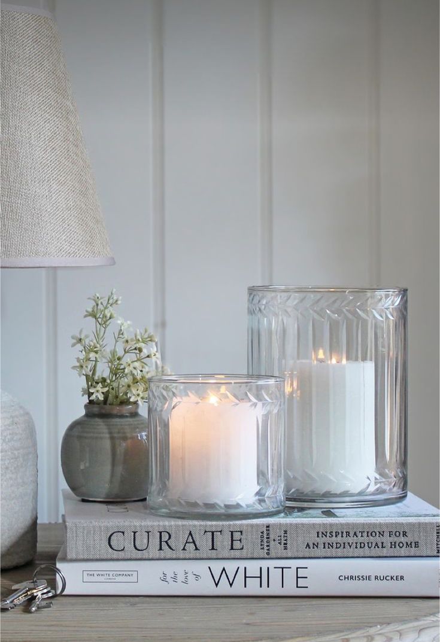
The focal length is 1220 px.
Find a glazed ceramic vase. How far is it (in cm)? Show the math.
Location: (107, 454)
Edges: (105, 500), (110, 406)
Apparent size = √((110 − 105)² + (500 − 406)²) = 94 px
Real size ≈ 7.6 cm
Depth = focal length × real size / apparent size = 1220 × 7.6 / 94 = 98.6 cm
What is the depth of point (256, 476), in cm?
93.4
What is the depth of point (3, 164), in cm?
91.8
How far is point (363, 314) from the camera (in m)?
0.99
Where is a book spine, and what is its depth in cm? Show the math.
Location: (255, 577)
Edges: (57, 580), (437, 577)
Apparent size = √((437 − 57)² + (580 − 577)²) = 380 px
Real size ≈ 28.3 cm
Depth = focal length × real size / apparent size = 1220 × 28.3 / 380 = 90.9 cm
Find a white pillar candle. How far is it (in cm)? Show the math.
Location: (330, 427)
Edges: (327, 492), (334, 360)
Apparent size = √((334 − 327)² + (492 − 360)²) = 132 px
Real size ≈ 10.5 cm
Depth = focal length × real size / apparent size = 1220 × 10.5 / 132 = 97.0 cm
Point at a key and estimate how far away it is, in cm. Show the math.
Location: (23, 596)
Edges: (2, 606), (46, 584)
Apparent size = √((46 − 2)² + (606 − 584)²) = 49 px
Real size ≈ 3.6 cm
Depth = focal length × real size / apparent size = 1220 × 3.6 / 49 = 89.6 cm
